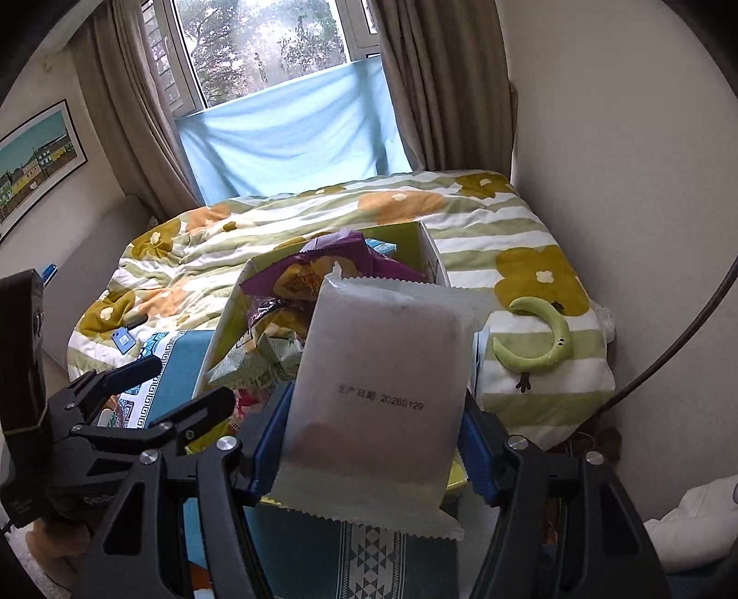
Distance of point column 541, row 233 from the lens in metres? Around 0.709m.
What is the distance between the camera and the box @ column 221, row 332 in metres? Around 0.274m.
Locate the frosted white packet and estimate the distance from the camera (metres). column 382, row 392, 0.092m
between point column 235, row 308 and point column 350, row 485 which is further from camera Point column 235, row 308.
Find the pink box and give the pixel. I can't answer that: there isn't a pink box in the photo.
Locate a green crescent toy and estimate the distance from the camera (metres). column 562, row 347, 0.468m
